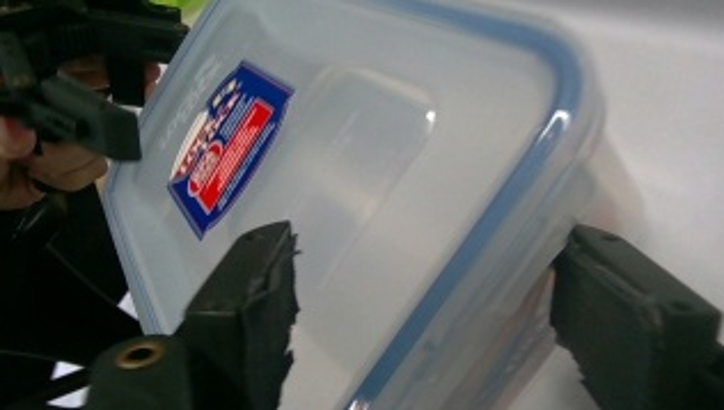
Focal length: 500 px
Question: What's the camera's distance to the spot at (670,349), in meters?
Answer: About 0.063 m.

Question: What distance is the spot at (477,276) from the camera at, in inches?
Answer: I'd say 3.4 in.

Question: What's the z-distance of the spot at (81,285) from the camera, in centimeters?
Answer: The camera is 48.5 cm from the spot at (81,285).

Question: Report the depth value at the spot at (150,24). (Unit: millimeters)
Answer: Roughly 267 mm.

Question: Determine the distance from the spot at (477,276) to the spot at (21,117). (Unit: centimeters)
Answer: Around 21.0 cm.

